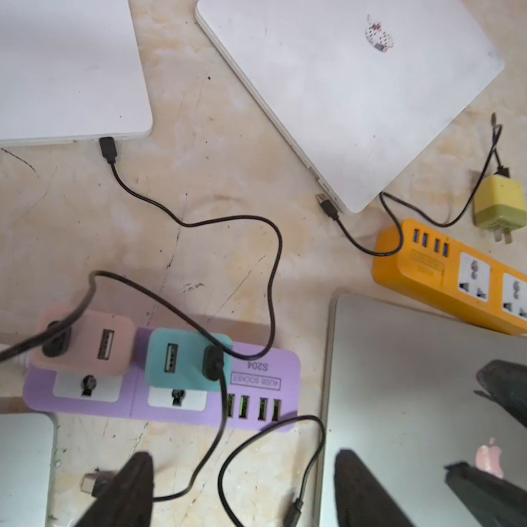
Fingertips: closer than 50 millimetres to the purple strip near (134, 397)?
No
find the forward offset of the pink charger near (84, 345) from the fingertips along the gripper's pointing direction
No need to be exact. Don't use digits.
Fifty-two millimetres
Nearer to the end effector: the teal charger near (182, 362) or the orange strip near (419, 269)?
The teal charger
Is the gripper pointing at the pink charger near (84, 345) tightly enough, meaning within 32 millimetres?
No
